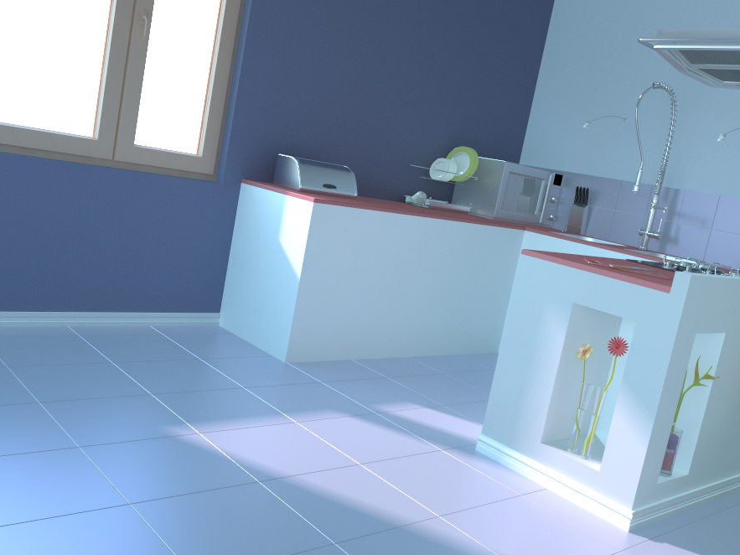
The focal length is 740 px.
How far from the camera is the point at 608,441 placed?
2351 millimetres

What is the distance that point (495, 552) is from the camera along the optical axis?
199 cm

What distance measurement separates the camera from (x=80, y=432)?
221 cm

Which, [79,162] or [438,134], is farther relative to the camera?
[438,134]

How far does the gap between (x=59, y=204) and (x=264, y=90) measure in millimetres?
1126

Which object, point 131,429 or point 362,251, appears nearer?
point 131,429

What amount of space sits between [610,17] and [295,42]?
6.92 feet

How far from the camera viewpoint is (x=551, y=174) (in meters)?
4.70

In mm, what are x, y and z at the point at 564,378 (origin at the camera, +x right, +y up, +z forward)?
(658, -342, 2539)

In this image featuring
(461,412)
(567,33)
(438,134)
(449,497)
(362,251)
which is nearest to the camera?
(449,497)

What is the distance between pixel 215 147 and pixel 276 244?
585 millimetres

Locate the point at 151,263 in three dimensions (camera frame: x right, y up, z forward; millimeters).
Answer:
(-1021, 65, 3447)

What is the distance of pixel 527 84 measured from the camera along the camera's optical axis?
491cm

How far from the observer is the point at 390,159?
4.27 m

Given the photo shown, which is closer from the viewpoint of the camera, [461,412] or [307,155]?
[461,412]

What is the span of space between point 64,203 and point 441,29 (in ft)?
7.72

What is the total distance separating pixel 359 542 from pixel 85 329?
74.2 inches

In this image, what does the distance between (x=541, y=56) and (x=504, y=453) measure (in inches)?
125

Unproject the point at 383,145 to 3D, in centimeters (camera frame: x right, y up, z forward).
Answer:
(8, 75, 421)

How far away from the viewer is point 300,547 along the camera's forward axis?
1.82 metres

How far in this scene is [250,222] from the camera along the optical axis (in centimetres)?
358

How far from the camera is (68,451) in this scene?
6.82ft

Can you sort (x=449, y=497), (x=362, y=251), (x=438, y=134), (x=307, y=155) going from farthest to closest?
1. (x=438, y=134)
2. (x=307, y=155)
3. (x=362, y=251)
4. (x=449, y=497)
